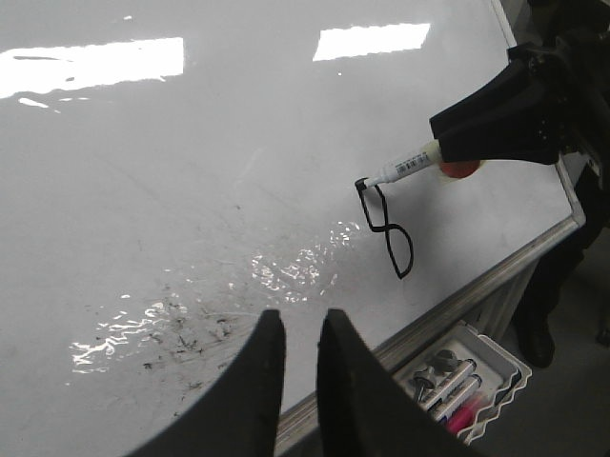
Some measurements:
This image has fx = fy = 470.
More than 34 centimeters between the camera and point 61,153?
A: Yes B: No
B: No
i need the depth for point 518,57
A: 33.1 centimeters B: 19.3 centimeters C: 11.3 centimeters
A: 33.1 centimeters
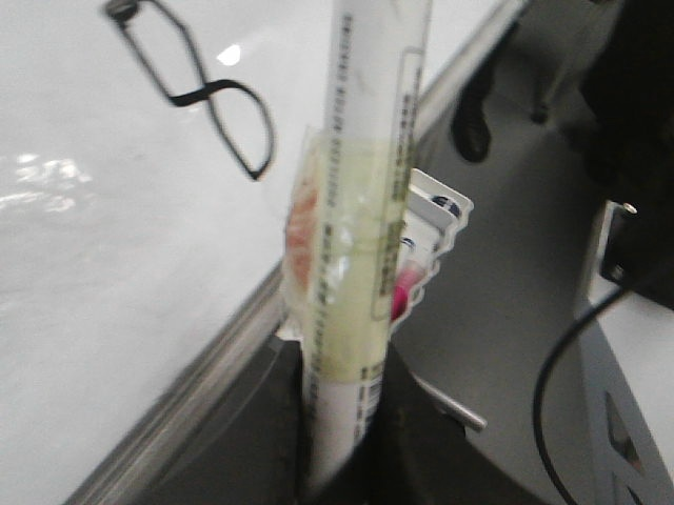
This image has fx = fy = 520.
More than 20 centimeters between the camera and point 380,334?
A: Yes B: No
B: No
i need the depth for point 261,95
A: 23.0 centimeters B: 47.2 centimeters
A: 23.0 centimeters
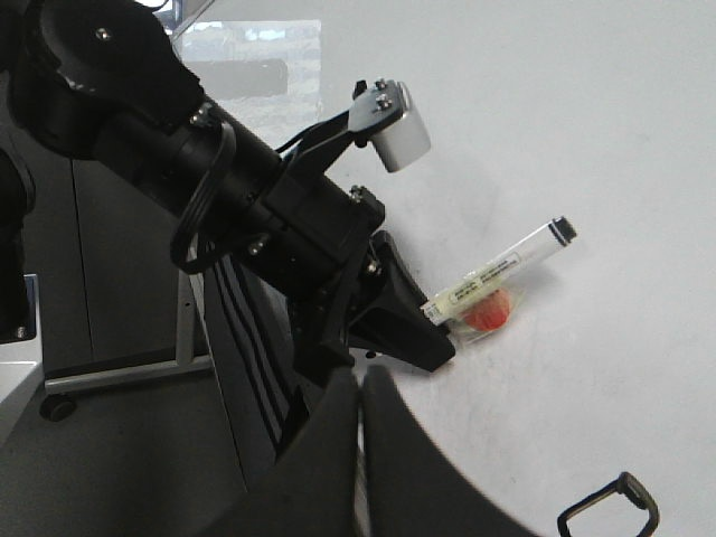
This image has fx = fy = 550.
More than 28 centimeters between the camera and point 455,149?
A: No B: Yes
B: Yes
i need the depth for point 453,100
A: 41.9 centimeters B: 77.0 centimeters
A: 41.9 centimeters
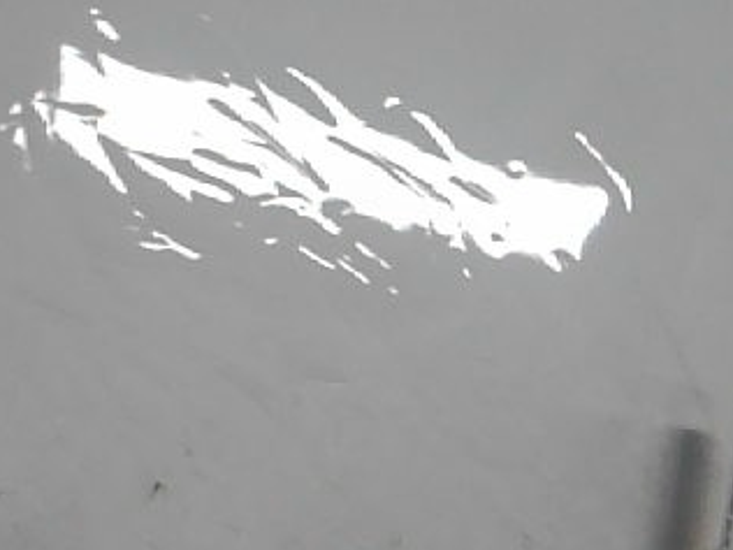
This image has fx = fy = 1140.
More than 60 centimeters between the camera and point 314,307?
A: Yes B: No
B: No
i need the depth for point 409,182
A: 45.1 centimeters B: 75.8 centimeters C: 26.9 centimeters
C: 26.9 centimeters
